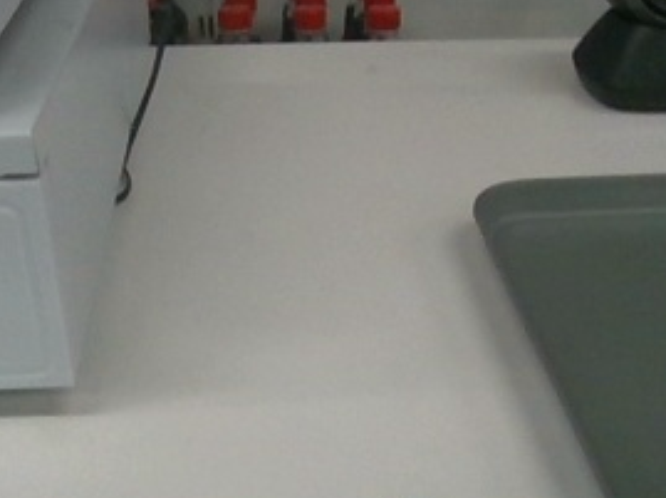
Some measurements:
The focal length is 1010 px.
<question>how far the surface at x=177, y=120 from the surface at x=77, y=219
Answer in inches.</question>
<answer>Looks like 10.2 inches.</answer>
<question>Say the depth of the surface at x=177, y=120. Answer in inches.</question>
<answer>24.7 inches.</answer>
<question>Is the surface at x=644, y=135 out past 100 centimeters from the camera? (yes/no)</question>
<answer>no</answer>
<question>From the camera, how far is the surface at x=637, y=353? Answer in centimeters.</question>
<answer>Somewhere near 39.4 centimeters.</answer>
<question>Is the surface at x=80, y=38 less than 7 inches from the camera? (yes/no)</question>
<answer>no</answer>
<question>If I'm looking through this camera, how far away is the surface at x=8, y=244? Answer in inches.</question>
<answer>12.8 inches from the camera.</answer>
